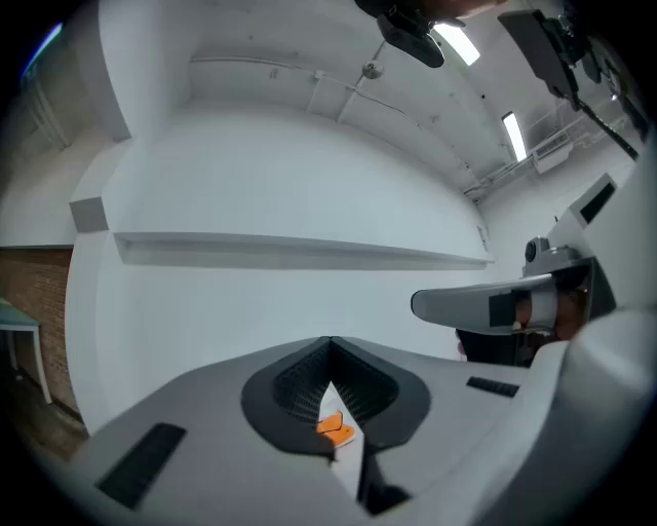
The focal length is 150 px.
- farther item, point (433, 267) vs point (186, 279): point (433, 267)
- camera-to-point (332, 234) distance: 1002 millimetres
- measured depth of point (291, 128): 1175 millimetres
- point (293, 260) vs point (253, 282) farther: point (293, 260)
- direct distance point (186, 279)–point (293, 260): 686 millimetres
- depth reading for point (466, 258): 1986 millimetres
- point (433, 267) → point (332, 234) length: 1433 millimetres
